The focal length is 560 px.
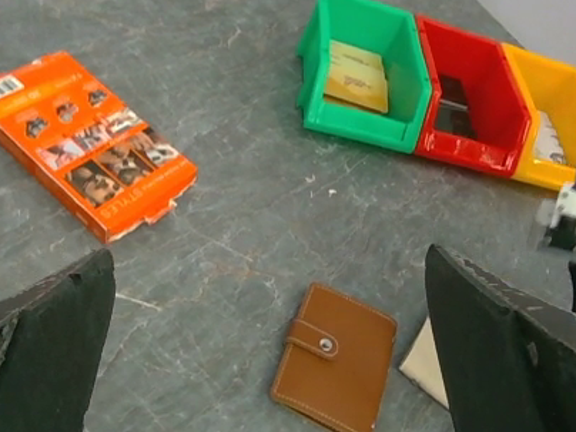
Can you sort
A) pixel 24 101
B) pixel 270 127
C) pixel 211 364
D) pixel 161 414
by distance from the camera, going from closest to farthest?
pixel 161 414 < pixel 211 364 < pixel 24 101 < pixel 270 127

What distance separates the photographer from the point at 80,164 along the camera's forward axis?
435 millimetres

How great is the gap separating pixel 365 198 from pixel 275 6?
30.8 cm

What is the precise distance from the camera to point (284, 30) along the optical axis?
68.0 cm

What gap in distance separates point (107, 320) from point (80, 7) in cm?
53.1

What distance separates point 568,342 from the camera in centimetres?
8.4

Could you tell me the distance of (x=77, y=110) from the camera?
46.5 cm

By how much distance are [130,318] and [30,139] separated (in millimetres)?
165

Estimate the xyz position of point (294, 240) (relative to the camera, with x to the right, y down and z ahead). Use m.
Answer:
(0.005, 0.021, 0.495)

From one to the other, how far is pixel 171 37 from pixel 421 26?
284 mm

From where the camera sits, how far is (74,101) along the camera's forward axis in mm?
469

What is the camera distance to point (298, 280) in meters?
0.471

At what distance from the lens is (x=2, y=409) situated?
0.088 m

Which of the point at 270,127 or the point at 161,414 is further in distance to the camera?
the point at 270,127

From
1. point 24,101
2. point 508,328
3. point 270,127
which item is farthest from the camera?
point 270,127

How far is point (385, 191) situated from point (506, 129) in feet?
0.555

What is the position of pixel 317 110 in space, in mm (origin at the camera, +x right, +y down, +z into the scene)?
(28, -103, 544)

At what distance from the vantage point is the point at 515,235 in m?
0.598

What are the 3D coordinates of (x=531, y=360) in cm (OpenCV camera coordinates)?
(3.8, 2.3, 9.0)

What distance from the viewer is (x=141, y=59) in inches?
22.22

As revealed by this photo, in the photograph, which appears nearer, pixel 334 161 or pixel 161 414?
pixel 161 414

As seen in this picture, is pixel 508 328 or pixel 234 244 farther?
pixel 234 244

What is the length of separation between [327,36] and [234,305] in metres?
0.289
